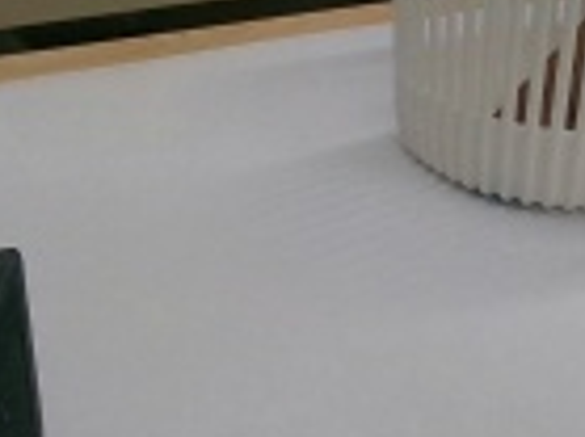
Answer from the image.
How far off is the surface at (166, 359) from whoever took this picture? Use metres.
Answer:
Looks like 0.240 m.
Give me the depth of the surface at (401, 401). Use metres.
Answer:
0.222 m from the camera.
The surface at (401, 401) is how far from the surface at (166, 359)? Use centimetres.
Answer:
I get 6.3 cm.
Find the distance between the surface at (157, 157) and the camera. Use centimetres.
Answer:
Depth: 34.5 cm.
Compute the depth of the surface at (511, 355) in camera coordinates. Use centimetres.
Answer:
The depth is 23.6 cm.
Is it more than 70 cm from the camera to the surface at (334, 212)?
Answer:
No.
